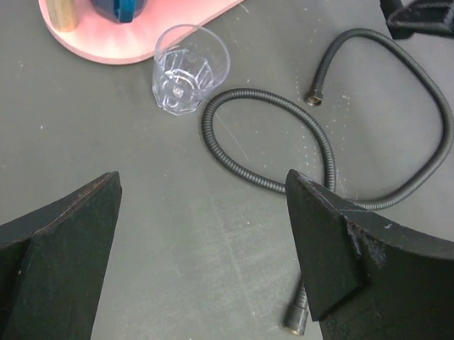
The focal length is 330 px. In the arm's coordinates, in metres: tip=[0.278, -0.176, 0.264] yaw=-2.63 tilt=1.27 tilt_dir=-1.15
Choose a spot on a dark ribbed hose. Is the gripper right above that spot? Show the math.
Dark ribbed hose: pixel (296, 315)
Going straight down, the gripper lands at: (146, 234)
Error right in the picture ≈ 0.173 m
Error up in the picture ≈ -0.084 m
Picture right, in the arm's axes = (cos(yaw), sin(yaw)) = (cos(-2.63), sin(-2.63)) = (-0.872, -0.490)
Picture up, in the arm's axes = (-sin(yaw), cos(yaw)) = (0.490, -0.872)
Move = error right * picture right + error up * picture up = 0.173 * (-0.872, -0.490) + (-0.084) * (0.490, -0.872) = (-0.192, -0.012) m
New position = tip + move = (0.278, -0.176) + (-0.192, -0.012) = (0.086, -0.188) m
Length of the move = sqrt((-0.192)^2 + (-0.012)^2) = 0.192 m
Lined up (within 0.02 m)? 0.192 >= 0.02, so no
